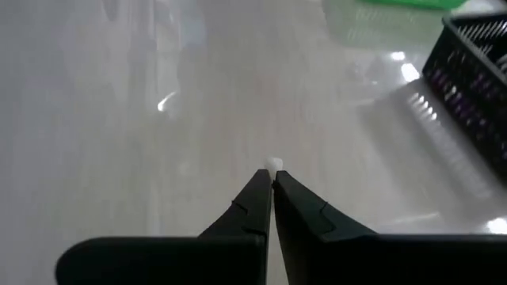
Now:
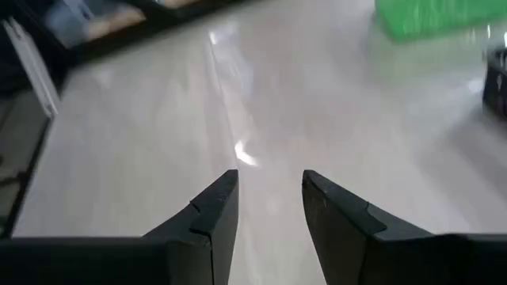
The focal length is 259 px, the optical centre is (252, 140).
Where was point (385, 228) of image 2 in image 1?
on the gripper
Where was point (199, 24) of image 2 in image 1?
out of view
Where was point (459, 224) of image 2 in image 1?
[384, 177]
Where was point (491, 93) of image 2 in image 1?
[434, 64]
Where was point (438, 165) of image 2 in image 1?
[375, 121]
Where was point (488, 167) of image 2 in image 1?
[415, 131]
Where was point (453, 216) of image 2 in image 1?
[380, 170]
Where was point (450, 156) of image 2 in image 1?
[387, 115]
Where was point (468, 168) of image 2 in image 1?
[400, 129]
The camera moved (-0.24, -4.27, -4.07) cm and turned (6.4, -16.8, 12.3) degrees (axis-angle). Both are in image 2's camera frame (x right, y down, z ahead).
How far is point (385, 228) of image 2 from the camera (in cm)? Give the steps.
Match in image 1: it moves with the camera, so can't triangulate
Depth by eye ~ 6.2 cm
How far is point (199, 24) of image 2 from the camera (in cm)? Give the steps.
Match in image 1: out of view, so can't triangulate
Depth by eye ~ 47.0 cm
